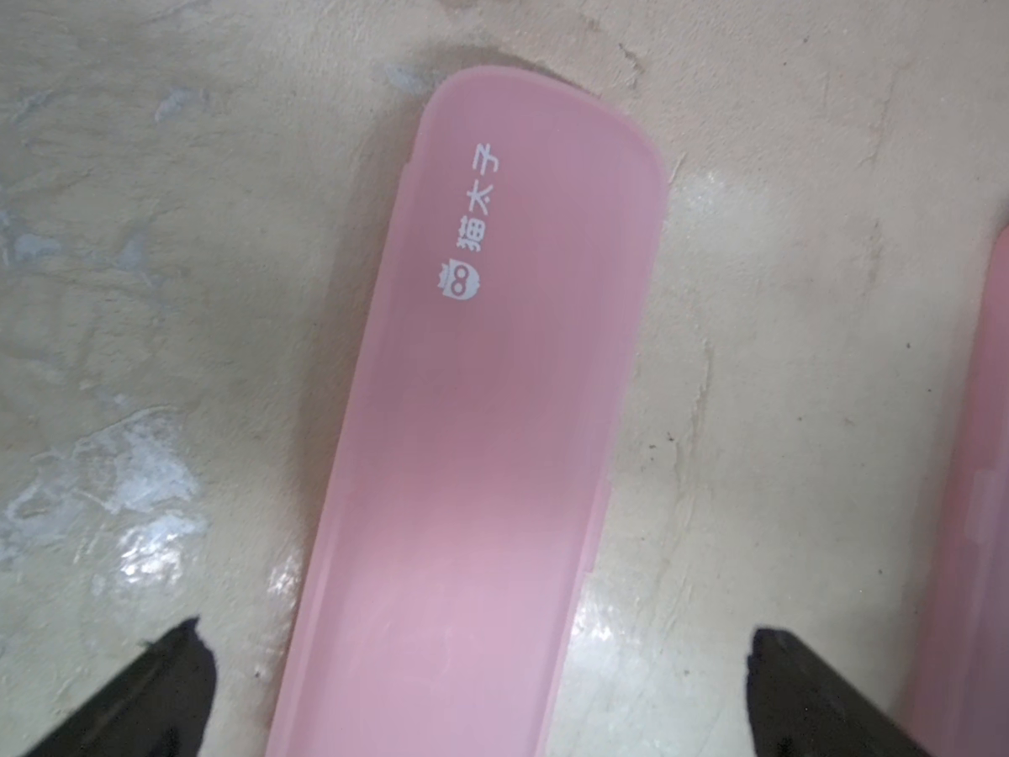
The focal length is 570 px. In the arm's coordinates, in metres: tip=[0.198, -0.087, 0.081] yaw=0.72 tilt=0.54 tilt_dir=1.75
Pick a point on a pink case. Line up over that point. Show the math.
Pink case: pixel (457, 535)
Where the gripper would land: (430, 545)
Gap right in the picture ≈ 0.007 m
Gap up in the picture ≈ 0.002 m
Picture right, in the arm's axes = (cos(yaw), sin(yaw)) = (cos(0.72), sin(0.72)) = (0.752, 0.659)
Picture up, in the arm's axes = (-sin(yaw), cos(yaw)) = (-0.659, 0.752)
Move = gap right × picture right + gap up × picture up = 0.007 × (0.752, 0.659) + 0.002 × (-0.659, 0.752) = (0.004, 0.006) m
New position = tip + move = (0.198, -0.087) + (0.004, 0.006) = (0.202, -0.081) m
Distance to move = √(0.004² + 0.006²) = 0.007 m
Lined up already (within 0.02 m)? 0.007 < 0.02, so yes
